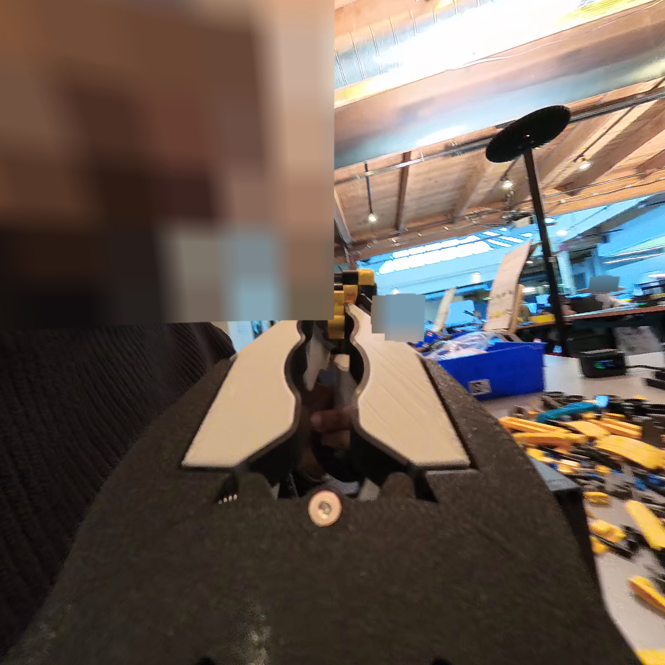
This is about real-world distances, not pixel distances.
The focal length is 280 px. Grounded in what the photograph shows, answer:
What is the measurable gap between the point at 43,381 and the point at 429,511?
0.234 m

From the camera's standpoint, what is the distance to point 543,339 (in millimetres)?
3981

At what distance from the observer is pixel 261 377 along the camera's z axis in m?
0.088

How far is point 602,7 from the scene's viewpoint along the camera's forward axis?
1.827 m

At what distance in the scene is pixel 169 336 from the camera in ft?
0.973

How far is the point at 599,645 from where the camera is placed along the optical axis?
0.040 metres

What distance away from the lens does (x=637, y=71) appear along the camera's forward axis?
2.175 meters

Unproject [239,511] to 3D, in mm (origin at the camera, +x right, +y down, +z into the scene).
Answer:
(-17, 33, 52)

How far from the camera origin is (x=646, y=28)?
80.60 inches

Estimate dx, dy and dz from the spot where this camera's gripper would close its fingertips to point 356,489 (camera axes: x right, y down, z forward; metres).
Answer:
(0.029, 0.203, 0.183)

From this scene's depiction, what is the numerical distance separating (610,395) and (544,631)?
1.979 feet

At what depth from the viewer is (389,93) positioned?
2.299m

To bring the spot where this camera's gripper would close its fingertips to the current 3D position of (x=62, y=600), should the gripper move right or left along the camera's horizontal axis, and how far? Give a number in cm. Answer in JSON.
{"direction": "left", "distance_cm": 4.3}

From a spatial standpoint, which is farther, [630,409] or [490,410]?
[490,410]

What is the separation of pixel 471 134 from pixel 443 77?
1.831 meters

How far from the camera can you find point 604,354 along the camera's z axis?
0.621 m

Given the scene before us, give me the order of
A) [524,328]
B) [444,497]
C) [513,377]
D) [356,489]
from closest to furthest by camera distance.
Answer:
[444,497], [356,489], [513,377], [524,328]

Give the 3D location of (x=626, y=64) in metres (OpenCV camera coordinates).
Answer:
(2.255, -2.056, 2.144)

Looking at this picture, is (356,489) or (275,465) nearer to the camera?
(275,465)

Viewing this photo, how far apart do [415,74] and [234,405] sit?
2655 mm

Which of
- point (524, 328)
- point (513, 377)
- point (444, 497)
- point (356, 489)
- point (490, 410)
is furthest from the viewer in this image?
point (524, 328)

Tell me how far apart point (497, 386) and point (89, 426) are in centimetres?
66.2

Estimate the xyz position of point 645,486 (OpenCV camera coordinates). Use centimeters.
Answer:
(28.4, 14.0, 25.4)

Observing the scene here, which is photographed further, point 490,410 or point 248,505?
point 490,410

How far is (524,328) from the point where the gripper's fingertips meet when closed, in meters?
4.644

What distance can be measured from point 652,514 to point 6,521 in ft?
1.367

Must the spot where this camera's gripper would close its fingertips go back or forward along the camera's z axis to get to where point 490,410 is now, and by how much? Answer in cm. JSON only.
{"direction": "forward", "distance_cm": 38.3}
